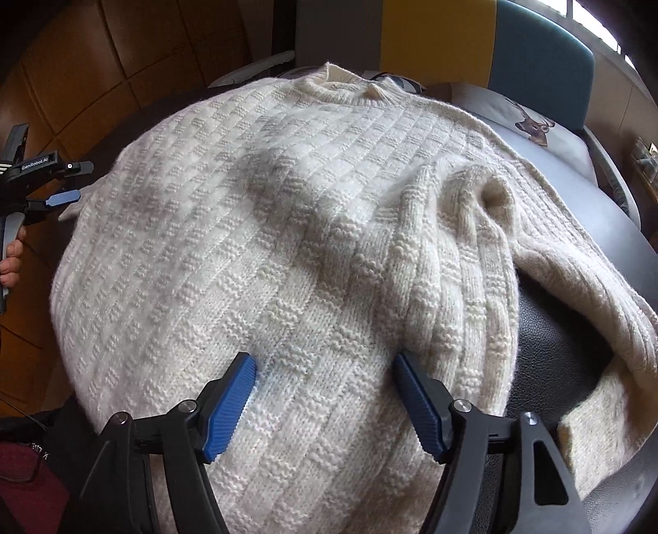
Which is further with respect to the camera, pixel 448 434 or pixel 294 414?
pixel 294 414

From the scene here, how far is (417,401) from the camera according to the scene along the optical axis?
0.083m

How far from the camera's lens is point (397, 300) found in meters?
0.116

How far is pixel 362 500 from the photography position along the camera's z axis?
0.257ft

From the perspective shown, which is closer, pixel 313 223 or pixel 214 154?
pixel 313 223

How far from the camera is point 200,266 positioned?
133mm

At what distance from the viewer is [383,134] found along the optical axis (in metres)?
0.210

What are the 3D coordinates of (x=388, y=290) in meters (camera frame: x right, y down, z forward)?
(0.031, 0.002, 0.118)

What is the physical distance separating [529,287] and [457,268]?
0.075 metres

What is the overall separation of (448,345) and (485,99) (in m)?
0.771

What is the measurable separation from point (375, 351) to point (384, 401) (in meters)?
0.024

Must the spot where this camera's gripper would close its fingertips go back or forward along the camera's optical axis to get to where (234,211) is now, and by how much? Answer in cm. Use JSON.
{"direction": "forward", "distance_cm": 2.7}

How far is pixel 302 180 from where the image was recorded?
0.504 feet

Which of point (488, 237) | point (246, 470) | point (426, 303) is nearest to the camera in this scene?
point (246, 470)

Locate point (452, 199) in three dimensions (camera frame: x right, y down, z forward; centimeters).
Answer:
(8.7, -5.8, 14.7)

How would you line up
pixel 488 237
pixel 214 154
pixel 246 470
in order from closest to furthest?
pixel 246 470 → pixel 488 237 → pixel 214 154

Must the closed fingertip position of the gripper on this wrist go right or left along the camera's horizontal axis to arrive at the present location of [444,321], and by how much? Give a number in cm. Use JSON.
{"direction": "right", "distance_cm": 5.5}

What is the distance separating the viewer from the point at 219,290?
0.128 meters

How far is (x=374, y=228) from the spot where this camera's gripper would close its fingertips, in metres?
0.072

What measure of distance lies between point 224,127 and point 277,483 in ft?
0.931

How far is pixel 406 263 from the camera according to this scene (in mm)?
120

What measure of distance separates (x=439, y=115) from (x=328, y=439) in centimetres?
33.0

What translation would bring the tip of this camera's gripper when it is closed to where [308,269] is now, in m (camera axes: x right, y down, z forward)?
(-0.009, -0.045, 0.006)

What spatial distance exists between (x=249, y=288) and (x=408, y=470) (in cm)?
11.8

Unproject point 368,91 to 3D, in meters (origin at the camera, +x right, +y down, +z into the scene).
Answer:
(0.058, -0.253, 0.256)

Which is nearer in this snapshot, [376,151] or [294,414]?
[294,414]

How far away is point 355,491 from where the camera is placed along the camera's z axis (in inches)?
3.16
